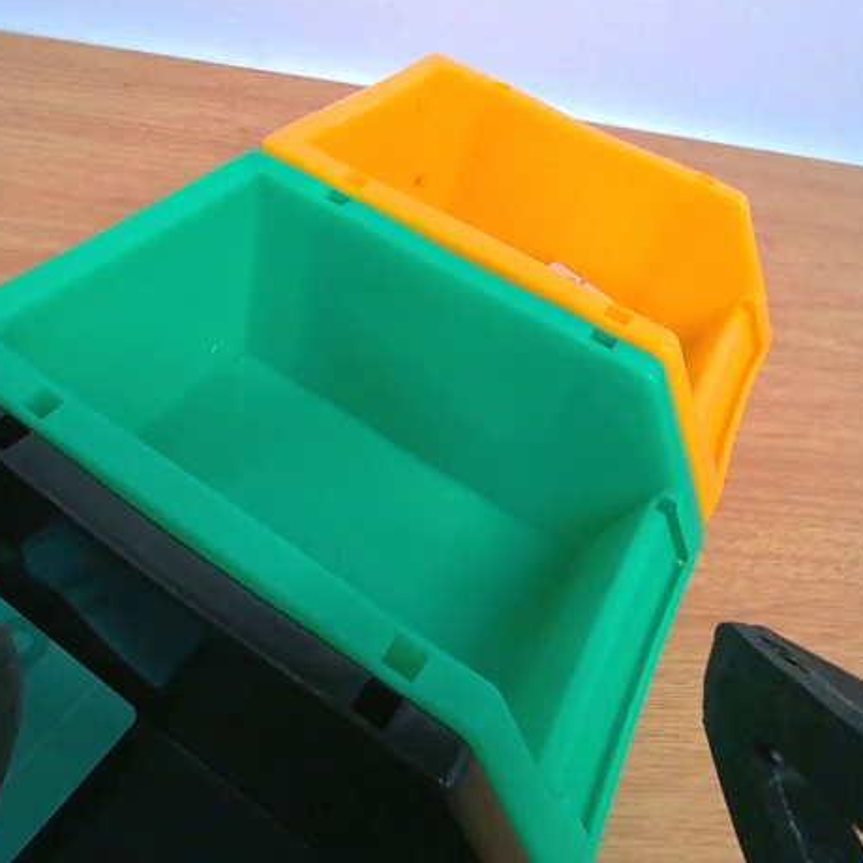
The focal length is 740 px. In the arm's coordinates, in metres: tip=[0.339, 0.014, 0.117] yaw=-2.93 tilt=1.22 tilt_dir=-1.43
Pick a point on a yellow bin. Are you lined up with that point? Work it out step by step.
Yellow bin: pixel (623, 235)
Going straight down, the gripper lands at: (276, 858)
Error right in the image ≈ 0.116 m
Error up in the image ≈ 0.220 m
Image right, in the arm's axes = (cos(yaw), sin(yaw)) = (cos(-2.93), sin(-2.93)) = (-0.978, -0.210)
Image up, in the arm's axes = (-sin(yaw), cos(yaw)) = (0.210, -0.978)
Move = error right * image right + error up * image up = 0.116 * (-0.978, -0.210) + 0.220 * (0.210, -0.978) = (-0.067, -0.240) m
Target = tip + move = (0.339, 0.014) + (-0.067, -0.240) = (0.272, -0.226) m
Distance to move = sqrt((-0.067)^2 + (-0.240)^2) = 0.249 m
Lined up (within 0.02 m)? 0.249 >= 0.02, so no
